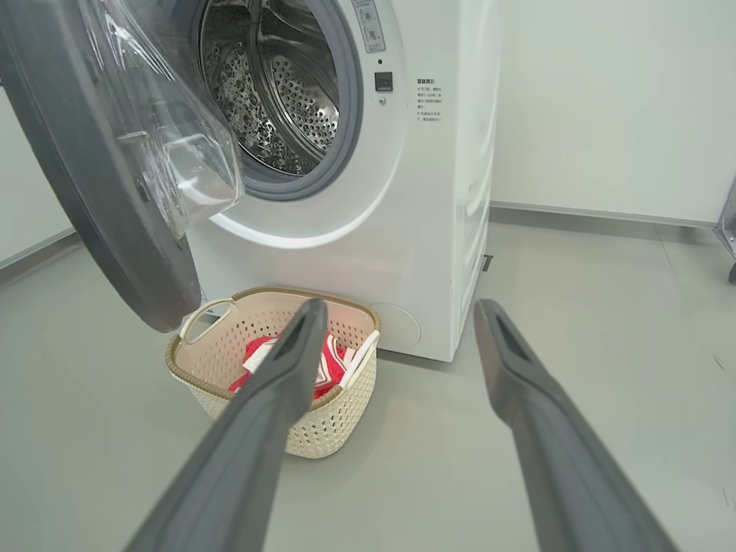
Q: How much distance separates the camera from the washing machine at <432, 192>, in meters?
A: approximately 0.481 m
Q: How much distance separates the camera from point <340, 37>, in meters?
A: approximately 0.443 m
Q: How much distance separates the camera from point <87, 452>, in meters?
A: approximately 0.570 m
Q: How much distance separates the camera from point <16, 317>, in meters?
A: approximately 0.907 m
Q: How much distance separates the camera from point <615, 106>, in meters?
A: approximately 0.829 m
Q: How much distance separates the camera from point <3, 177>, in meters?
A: approximately 1.005 m
